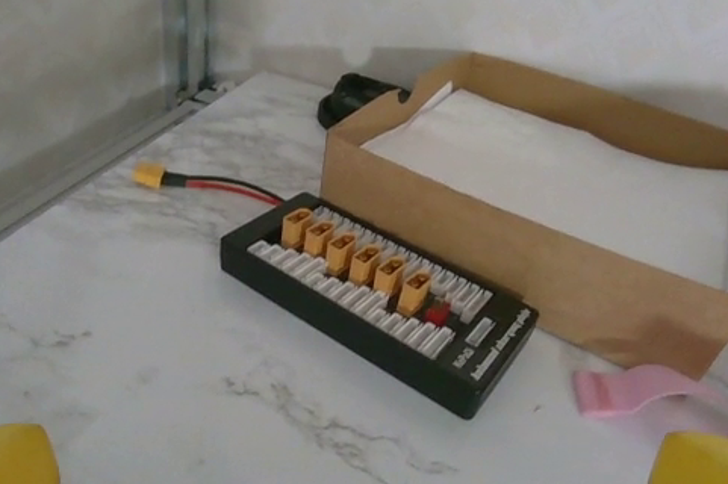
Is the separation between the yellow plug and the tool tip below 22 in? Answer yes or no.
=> yes
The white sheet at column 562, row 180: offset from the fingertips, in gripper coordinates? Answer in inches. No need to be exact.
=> 5 in right, then 2 in down, then 10 in forward
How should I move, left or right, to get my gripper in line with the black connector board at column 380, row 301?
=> right
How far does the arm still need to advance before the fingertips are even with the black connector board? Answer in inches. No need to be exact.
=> 6 in
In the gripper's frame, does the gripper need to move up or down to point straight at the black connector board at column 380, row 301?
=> down
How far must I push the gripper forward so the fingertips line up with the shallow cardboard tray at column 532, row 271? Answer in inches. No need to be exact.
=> 7 in
